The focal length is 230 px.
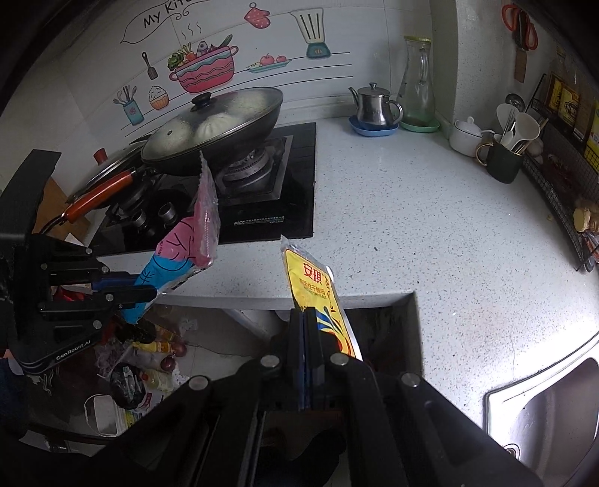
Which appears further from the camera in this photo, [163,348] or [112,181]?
[163,348]

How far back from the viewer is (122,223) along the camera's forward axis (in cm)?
49.0

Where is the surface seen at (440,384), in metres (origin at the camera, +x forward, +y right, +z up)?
(0.194, 0.157, -0.145)

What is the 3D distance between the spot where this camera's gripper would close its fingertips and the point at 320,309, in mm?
14

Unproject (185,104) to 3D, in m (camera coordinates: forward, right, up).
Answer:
(0.546, -0.371, 0.486)

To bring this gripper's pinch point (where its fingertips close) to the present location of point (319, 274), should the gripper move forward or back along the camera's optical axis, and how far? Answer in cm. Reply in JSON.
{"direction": "forward", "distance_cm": 3.4}

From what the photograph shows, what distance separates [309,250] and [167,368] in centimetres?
107.7

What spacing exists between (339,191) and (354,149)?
6.05 inches

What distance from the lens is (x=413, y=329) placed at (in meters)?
0.257

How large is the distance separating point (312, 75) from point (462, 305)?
63.8cm

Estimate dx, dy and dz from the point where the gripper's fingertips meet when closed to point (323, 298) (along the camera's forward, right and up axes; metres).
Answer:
(0.019, 0.013, 0.008)

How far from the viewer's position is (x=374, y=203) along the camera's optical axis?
360 mm

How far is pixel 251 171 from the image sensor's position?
17.10 inches

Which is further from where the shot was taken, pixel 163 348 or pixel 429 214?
pixel 163 348

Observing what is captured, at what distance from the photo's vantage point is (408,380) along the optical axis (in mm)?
66

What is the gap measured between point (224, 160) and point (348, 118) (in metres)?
0.415

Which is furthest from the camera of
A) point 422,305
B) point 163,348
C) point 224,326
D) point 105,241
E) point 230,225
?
point 163,348

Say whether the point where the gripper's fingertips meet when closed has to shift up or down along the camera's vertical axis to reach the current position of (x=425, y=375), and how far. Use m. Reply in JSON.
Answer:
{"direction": "down", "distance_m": 0.099}

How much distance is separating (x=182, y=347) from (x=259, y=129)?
3.758 ft

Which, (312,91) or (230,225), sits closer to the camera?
(230,225)

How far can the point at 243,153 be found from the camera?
1.194 ft

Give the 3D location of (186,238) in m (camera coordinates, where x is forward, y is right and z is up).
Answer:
(0.156, -0.087, 0.013)

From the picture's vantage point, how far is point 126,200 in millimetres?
499

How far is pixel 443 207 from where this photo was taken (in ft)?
1.084

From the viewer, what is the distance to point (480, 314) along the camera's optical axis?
22.3 centimetres

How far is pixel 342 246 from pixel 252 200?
0.639 ft

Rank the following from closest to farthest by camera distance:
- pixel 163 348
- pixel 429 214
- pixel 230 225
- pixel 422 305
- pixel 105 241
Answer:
pixel 422 305, pixel 429 214, pixel 230 225, pixel 105 241, pixel 163 348
